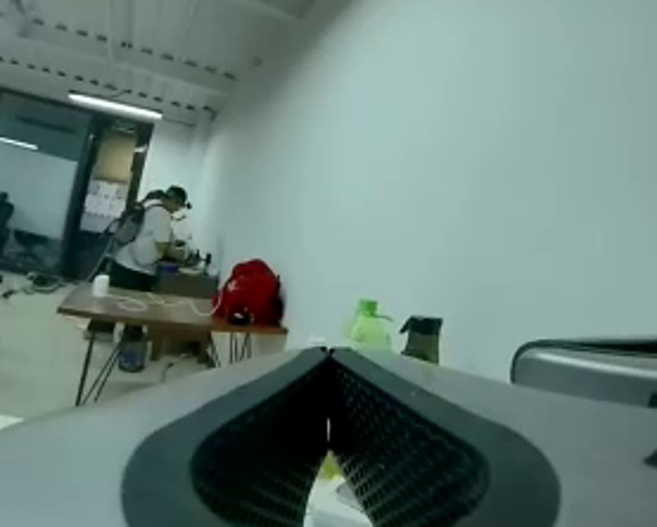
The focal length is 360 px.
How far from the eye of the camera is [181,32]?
108.84 inches

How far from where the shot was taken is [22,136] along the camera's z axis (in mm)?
3489

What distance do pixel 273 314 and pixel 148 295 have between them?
696 millimetres

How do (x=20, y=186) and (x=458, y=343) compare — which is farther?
(x=20, y=186)

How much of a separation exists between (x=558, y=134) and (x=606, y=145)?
11.6 centimetres

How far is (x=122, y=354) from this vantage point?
2.576 metres

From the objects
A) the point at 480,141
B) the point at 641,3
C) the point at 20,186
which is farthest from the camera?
the point at 20,186

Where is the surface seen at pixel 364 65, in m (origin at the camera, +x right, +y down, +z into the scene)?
(0.161, -0.865, 1.419)

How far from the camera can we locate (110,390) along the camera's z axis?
2.182 m

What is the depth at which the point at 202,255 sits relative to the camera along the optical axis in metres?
3.698

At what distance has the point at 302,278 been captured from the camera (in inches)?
66.39

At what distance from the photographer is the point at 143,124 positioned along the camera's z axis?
160.15 inches

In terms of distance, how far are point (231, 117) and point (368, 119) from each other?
2.802 metres

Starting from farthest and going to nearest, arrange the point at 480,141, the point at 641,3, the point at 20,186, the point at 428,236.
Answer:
1. the point at 20,186
2. the point at 428,236
3. the point at 480,141
4. the point at 641,3

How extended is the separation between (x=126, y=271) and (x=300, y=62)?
2.119 metres

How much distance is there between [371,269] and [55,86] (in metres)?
4.838

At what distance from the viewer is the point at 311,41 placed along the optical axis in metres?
1.980

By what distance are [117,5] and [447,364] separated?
3.550 meters

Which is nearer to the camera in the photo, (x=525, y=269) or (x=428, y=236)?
(x=525, y=269)

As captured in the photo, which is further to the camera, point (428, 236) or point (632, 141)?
point (428, 236)

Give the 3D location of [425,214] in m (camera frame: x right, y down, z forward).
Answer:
(0.289, -0.138, 1.043)

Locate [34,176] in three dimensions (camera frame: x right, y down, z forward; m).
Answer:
(-3.667, -0.903, 3.658)

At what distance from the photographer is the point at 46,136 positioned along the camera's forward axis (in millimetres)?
3642
